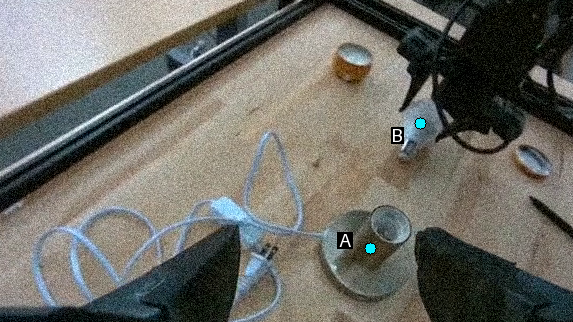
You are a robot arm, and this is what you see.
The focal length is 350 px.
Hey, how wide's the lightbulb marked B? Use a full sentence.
The real-world width of the lightbulb marked B is close to 5.2 centimeters.
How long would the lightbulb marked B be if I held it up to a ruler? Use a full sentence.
The estimated length of the lightbulb marked B is 8.0 centimeters.
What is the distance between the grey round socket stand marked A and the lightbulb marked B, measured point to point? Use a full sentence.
The straight-line distance between the grey round socket stand marked A and the lightbulb marked B is 22.5 centimeters.
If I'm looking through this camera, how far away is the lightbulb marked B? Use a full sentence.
Seen from the camera, the lightbulb marked B lies at a depth of 46.8 centimeters.
